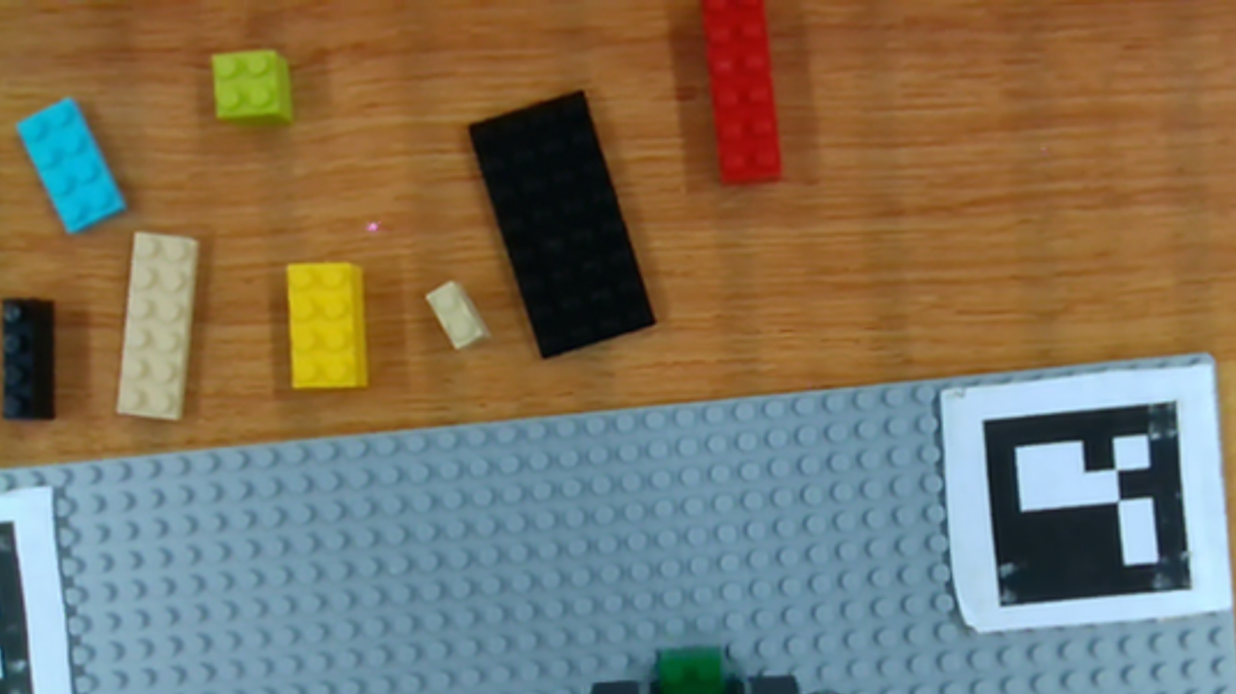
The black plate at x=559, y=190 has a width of 0.032 metres.
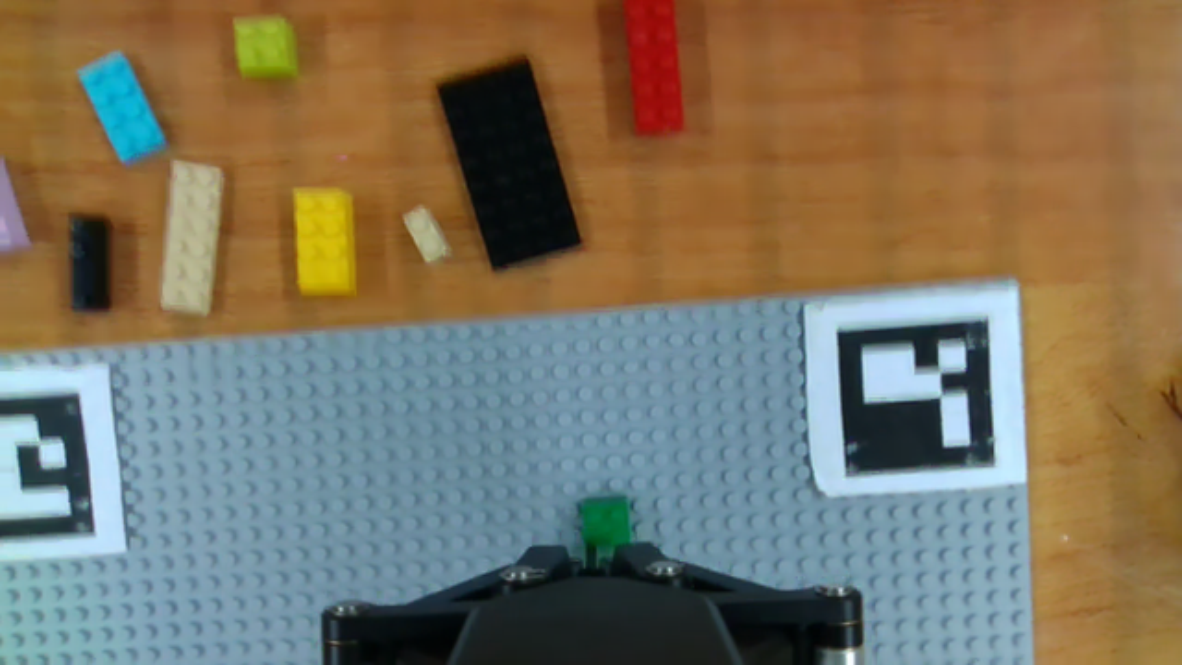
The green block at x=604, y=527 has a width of 0.017 metres.
